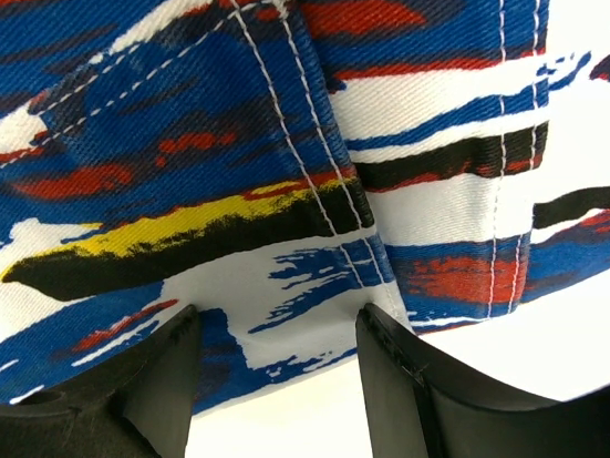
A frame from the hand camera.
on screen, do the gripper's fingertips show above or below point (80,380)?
above
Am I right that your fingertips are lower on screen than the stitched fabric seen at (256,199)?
yes
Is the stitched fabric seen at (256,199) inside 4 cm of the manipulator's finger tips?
no
